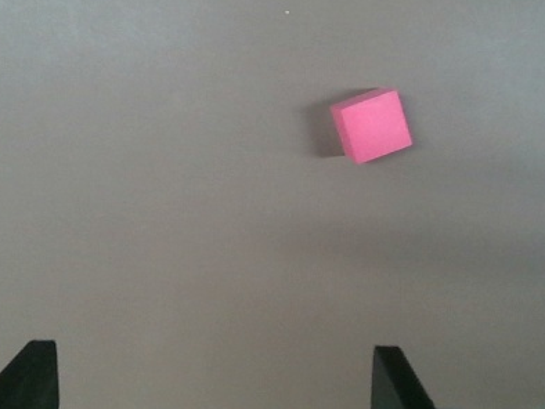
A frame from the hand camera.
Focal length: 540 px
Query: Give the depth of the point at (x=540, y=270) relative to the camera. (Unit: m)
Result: 0.652
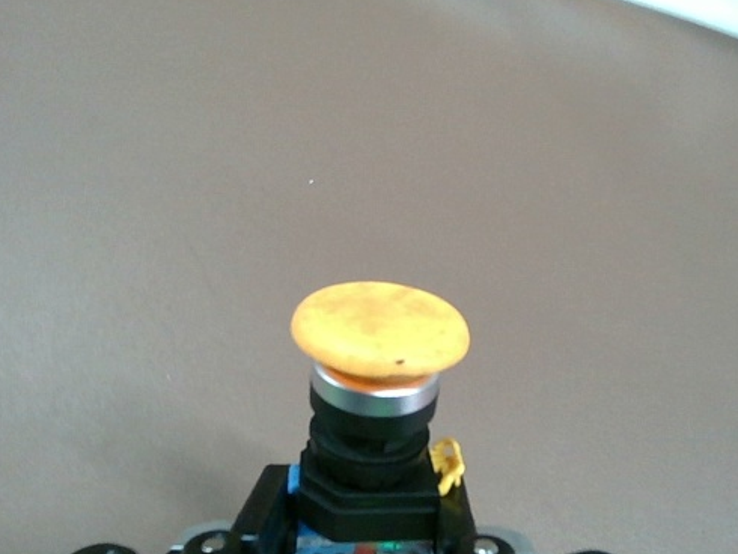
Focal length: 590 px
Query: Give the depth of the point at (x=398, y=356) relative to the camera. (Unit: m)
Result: 0.116
